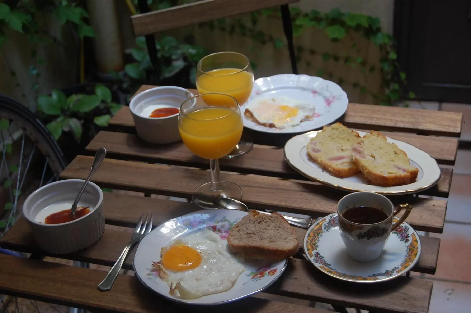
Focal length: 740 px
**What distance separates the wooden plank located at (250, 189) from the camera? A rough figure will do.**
Approximately 108 centimeters.

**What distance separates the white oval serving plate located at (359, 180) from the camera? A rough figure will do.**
Approximately 106 centimeters.

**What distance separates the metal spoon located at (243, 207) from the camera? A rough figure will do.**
Approximately 103 centimeters.

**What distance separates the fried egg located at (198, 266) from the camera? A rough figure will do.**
Approximately 92 centimeters.

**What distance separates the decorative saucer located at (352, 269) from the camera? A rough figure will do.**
Approximately 91 centimeters.

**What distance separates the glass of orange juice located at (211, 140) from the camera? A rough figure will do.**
Approximately 101 centimeters.

